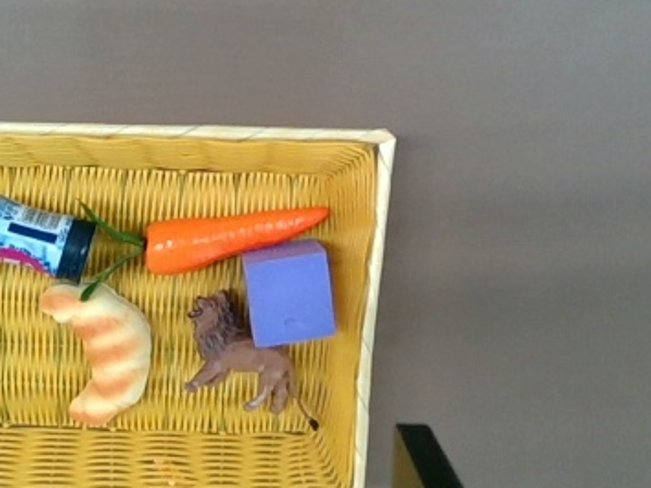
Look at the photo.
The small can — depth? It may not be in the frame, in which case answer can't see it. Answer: 489 millimetres.
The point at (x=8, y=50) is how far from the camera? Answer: 502 millimetres.
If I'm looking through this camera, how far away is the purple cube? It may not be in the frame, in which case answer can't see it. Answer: 511 millimetres.
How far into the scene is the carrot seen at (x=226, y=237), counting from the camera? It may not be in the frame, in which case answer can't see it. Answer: 527 millimetres.
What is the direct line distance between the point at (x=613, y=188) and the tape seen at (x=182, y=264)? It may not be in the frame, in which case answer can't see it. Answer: can't see it
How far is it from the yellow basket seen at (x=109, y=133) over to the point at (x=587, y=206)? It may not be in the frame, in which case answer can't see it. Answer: 379 millimetres.
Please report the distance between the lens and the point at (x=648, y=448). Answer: 651 millimetres.
